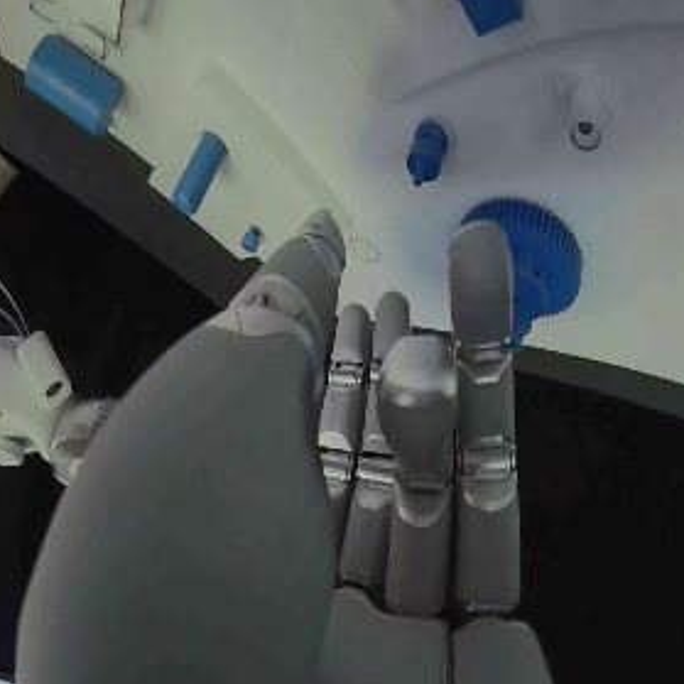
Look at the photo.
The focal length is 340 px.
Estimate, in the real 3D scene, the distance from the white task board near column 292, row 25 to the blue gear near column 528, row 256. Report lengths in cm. 12.3 cm
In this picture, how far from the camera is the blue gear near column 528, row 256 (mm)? Maybe 139 mm.
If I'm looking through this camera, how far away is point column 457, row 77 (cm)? 10.6 cm or so.
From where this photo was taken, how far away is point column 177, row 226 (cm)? Close to 37.1 cm.
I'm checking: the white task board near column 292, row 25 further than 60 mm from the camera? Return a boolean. True
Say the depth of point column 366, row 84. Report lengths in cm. It's 12.3 cm away.
